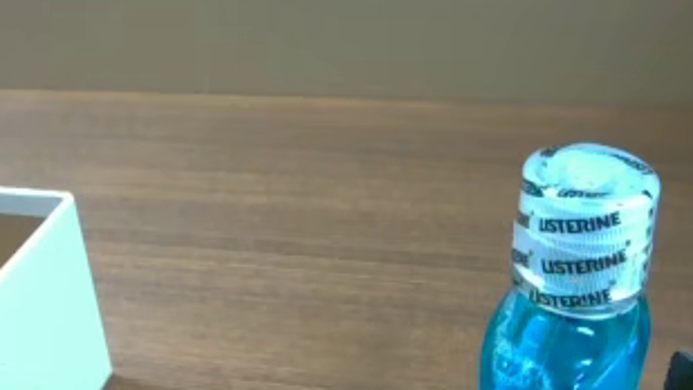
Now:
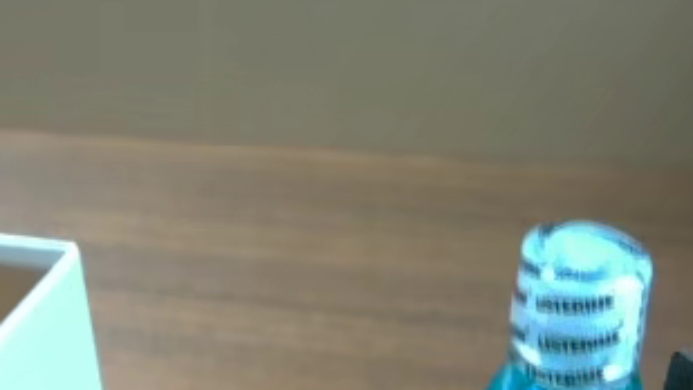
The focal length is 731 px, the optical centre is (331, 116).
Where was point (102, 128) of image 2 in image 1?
[99, 83]
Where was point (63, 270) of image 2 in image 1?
[59, 219]
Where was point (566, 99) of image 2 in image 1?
[569, 37]
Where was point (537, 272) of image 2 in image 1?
[539, 194]
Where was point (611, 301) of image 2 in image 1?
[617, 218]
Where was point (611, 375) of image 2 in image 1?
[617, 294]
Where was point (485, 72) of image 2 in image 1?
[486, 12]
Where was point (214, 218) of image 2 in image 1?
[215, 167]
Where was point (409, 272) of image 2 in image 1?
[412, 214]
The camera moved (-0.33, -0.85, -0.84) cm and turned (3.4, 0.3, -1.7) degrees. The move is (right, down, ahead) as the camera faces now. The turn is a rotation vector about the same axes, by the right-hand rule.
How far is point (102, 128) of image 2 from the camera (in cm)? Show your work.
Match in image 1: (99, 83)
Lens distortion: small
With the camera's turn undone = (99, 83) rotated by (-3.4, -0.3, 1.7) degrees = (95, 119)
Shift in y = 119 - 128 = -9 px, too small to triangulate
Estimated depth: about 67.5 cm
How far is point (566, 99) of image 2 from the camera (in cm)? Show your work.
Match in image 1: (569, 37)
Lens distortion: small
With the camera's turn undone = (569, 37) rotated by (-3.4, -0.3, 1.7) degrees = (565, 88)
Shift in y = 88 - 99 = -11 px
Pixels from centre = 88 - 116 = -28 px
Depth = (focal length * move down - pixels from centre * move ahead) / shift = (731 * (-0.85) - (-28) * (-0.84)) / (-11) = (-621.35 - 23.52) / (-11) = -644.87 / (-11) = 58.6 cm
